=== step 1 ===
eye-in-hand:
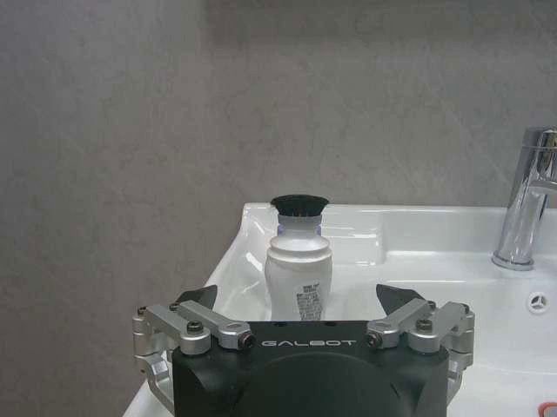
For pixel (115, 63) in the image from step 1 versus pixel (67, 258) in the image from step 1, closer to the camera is pixel (115, 63) in the image from step 1.
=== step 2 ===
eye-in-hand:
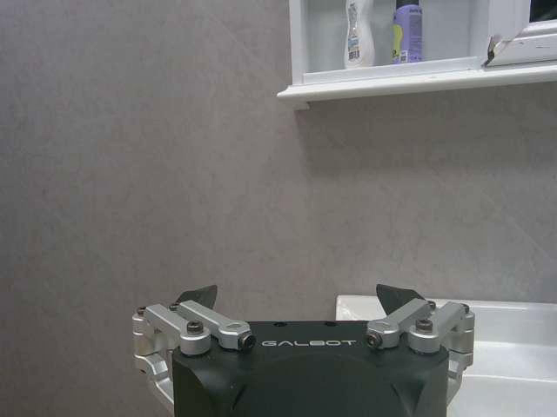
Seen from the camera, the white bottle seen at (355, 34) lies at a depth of 20.6 inches.
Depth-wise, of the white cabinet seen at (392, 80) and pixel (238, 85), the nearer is the white cabinet seen at (392, 80).
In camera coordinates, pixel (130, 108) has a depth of 28.7 inches.
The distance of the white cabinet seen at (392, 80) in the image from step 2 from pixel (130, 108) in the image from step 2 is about 21.3 inches.
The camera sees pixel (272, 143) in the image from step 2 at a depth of 26.4 inches.
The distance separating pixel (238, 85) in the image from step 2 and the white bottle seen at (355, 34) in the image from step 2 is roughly 9.8 inches.
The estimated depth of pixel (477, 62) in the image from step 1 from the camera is 19.2 inches.
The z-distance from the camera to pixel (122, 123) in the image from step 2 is 29.1 inches.
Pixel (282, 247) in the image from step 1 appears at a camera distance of 11.6 inches.
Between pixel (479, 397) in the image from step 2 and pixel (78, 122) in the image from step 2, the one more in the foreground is pixel (479, 397) in the image from step 2.
